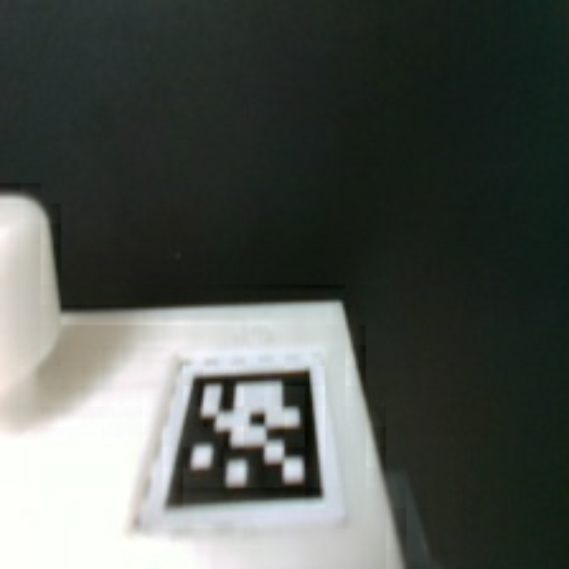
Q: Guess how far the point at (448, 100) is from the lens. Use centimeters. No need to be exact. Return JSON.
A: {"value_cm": 10}
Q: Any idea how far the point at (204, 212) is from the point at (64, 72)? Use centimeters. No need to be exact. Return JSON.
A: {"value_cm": 3}
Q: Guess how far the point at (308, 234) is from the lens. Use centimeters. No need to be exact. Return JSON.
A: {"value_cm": 10}
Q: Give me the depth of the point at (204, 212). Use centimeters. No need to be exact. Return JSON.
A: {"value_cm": 10}
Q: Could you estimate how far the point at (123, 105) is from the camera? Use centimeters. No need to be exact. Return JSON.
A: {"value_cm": 9}
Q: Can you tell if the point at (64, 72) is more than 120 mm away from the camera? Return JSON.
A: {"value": false}
